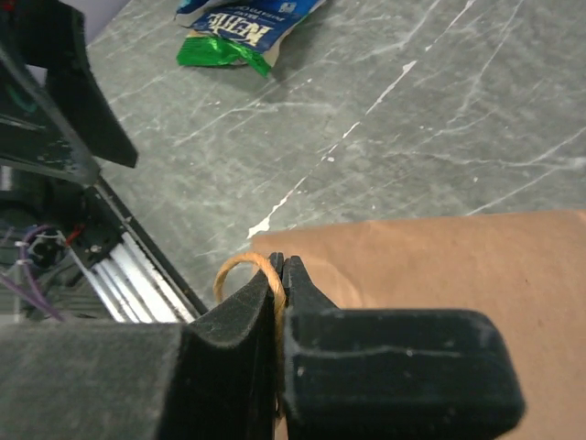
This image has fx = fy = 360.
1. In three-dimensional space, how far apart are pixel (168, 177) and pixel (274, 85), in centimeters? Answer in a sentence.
I get 20.8 centimeters.
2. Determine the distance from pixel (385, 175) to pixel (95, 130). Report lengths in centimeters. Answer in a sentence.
It comes to 31.8 centimeters.
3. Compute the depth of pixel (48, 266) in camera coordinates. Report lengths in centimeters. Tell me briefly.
Maybe 52.6 centimeters.
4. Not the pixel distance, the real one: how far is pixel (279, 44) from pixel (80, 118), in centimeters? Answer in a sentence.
It comes to 35.4 centimeters.
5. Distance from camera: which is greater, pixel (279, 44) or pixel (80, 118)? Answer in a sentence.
Pixel (279, 44) sits farther back.
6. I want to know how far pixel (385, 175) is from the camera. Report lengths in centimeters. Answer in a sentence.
That's 45.2 centimeters.
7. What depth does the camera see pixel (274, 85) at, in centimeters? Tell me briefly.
About 52.8 centimeters.
